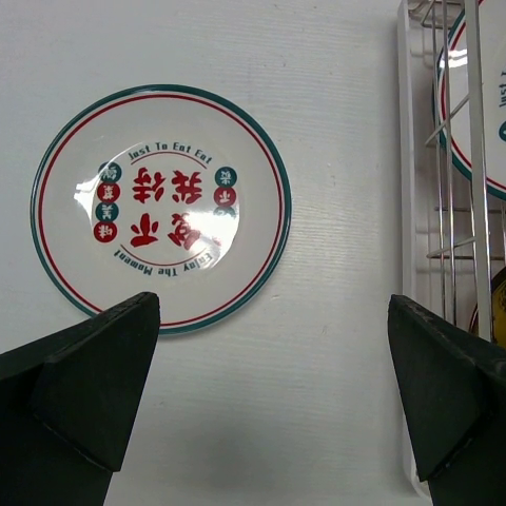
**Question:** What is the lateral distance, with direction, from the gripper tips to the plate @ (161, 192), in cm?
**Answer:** The lateral move that lines the hand up with the plate @ (161, 192) is 9.9 cm to the left.

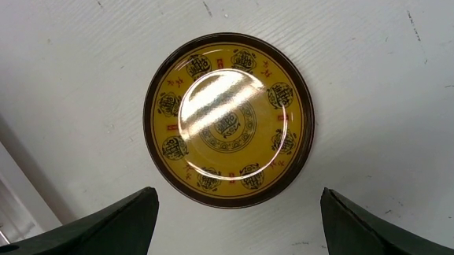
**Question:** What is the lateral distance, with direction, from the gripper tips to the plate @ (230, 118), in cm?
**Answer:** The lateral move that lines the hand up with the plate @ (230, 118) is 1.4 cm to the left.

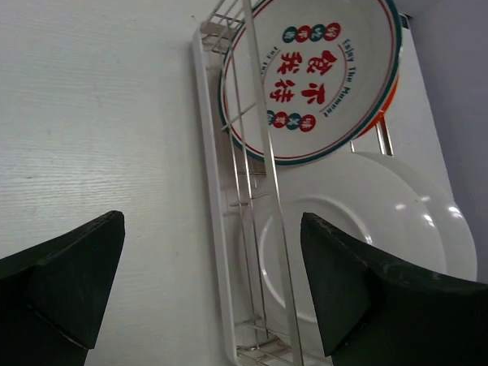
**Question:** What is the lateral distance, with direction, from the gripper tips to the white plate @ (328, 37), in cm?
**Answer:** The lateral move that lines the hand up with the white plate @ (328, 37) is 11.8 cm to the right.

